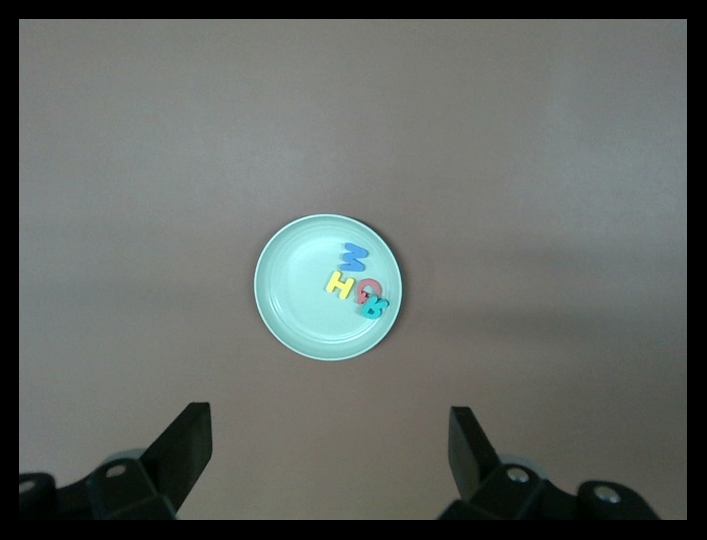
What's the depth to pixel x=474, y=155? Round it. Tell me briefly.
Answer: Close to 0.52 metres.
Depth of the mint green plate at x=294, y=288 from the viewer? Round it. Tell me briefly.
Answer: 0.57 metres from the camera.
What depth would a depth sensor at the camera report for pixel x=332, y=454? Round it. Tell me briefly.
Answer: About 0.61 metres.
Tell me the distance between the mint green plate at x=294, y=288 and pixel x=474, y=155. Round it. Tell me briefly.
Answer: Looks like 0.30 metres.
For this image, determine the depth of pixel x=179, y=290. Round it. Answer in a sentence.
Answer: That's 0.59 metres.
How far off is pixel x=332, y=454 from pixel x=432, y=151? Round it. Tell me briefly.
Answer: Best guess: 0.46 metres.
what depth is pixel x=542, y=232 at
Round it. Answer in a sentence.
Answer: The camera is 0.52 metres from pixel x=542, y=232.
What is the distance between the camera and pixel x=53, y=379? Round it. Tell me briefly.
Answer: Looks like 0.63 metres.
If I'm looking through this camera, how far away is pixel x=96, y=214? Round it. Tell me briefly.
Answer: Somewhere near 0.58 metres.
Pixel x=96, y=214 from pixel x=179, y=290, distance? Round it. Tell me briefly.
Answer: Just about 0.16 metres.
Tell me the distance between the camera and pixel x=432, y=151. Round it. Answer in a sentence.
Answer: The depth is 0.52 metres.
